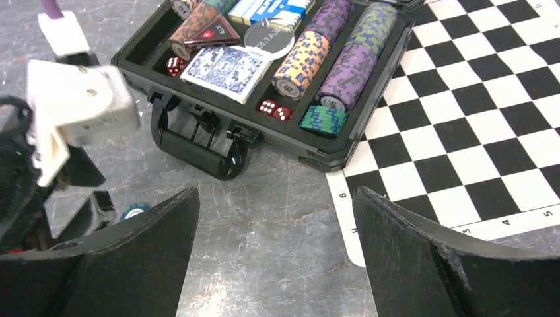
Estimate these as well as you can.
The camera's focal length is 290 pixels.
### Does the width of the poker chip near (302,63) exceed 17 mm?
yes

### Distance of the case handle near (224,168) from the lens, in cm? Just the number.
31.4

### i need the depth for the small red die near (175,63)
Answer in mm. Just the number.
357

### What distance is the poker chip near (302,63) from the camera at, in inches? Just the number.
11.6

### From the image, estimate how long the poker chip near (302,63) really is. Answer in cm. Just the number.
7.6

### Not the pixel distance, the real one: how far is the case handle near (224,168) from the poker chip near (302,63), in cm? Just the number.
13.9

